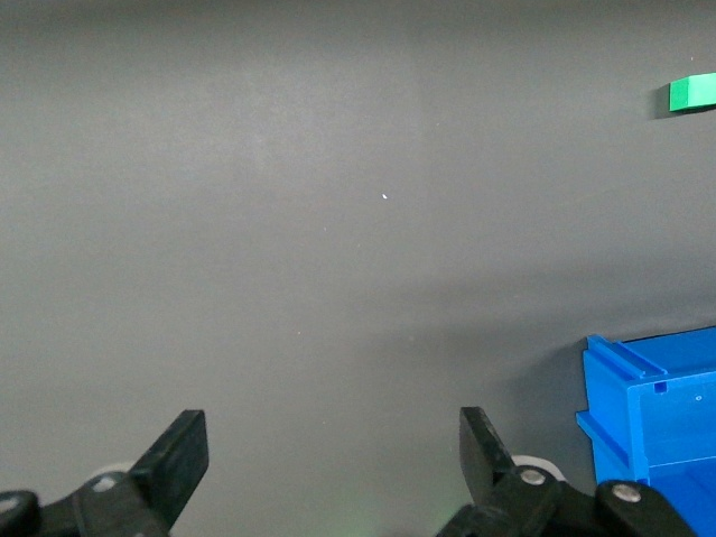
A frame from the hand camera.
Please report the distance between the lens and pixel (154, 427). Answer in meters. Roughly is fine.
0.66 m.
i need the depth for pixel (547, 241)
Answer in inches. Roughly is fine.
23 in.
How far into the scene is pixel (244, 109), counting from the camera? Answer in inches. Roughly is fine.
22 in.
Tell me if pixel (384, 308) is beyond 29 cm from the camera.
Yes.
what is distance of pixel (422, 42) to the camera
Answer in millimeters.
541 mm.
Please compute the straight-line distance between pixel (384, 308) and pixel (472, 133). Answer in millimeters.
260 mm.
